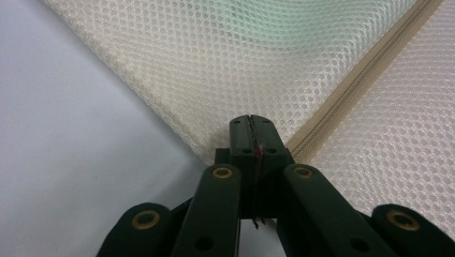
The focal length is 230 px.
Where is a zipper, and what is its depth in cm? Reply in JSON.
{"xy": [304, 145], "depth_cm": 10.1}
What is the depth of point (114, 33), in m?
0.126
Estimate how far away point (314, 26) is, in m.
0.143
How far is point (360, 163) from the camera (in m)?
0.107
